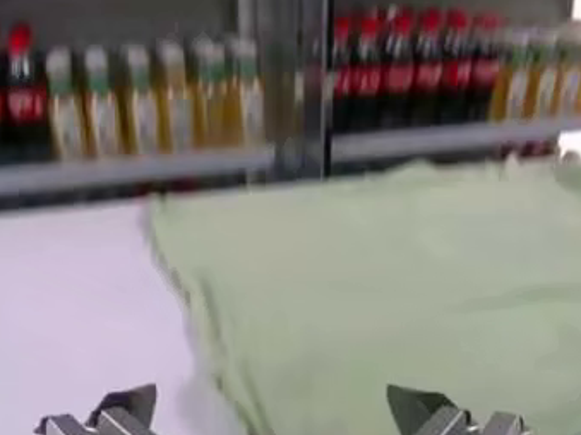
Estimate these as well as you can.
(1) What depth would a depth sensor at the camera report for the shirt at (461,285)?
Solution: I'd estimate 41.7 cm.
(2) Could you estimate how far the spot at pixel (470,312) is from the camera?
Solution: Roughly 38.5 cm from the viewpoint.
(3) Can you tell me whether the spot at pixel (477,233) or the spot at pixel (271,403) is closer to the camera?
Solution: The spot at pixel (271,403) is in front.
